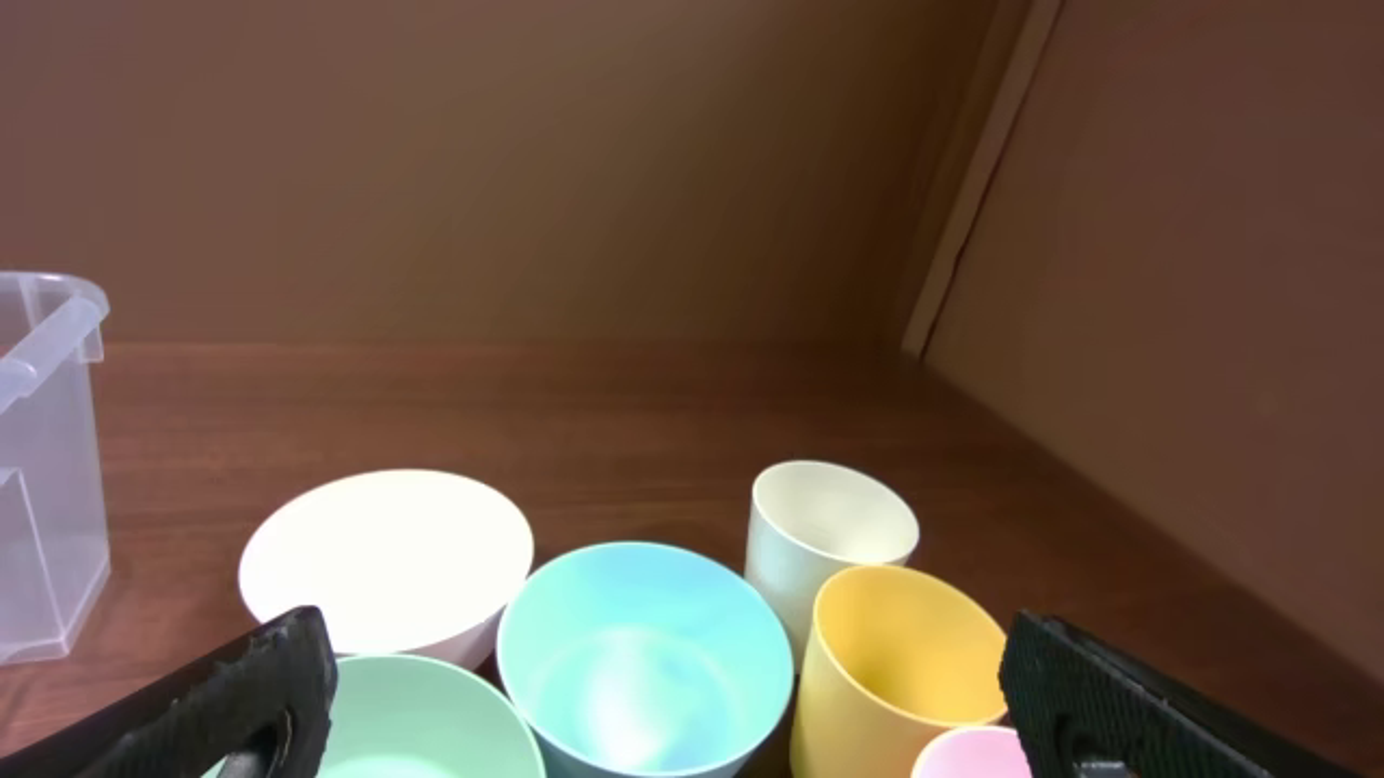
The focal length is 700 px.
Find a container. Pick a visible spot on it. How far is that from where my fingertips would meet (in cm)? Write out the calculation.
Where the fingertips would meet: at (683, 644), depth ~ 9.5 cm
Container: at (55, 547), depth ~ 27.5 cm
Forward = object depth - fingertip depth = 27.5 - 9.5 = 18.0 cm
Right of the fingertips ~ -25.0 cm
Down from the fingertips ~ 2.9 cm
Distance = sqrt(forward**2 + right**2 + down**2) = sqrt(18.0**2 + (-25.0)**2 + 2.9**2) = 30.9 cm
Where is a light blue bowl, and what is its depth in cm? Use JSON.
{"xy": [645, 658], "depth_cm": 33.3}
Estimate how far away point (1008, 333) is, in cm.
65.8
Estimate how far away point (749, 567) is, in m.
0.335
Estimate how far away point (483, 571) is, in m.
0.351
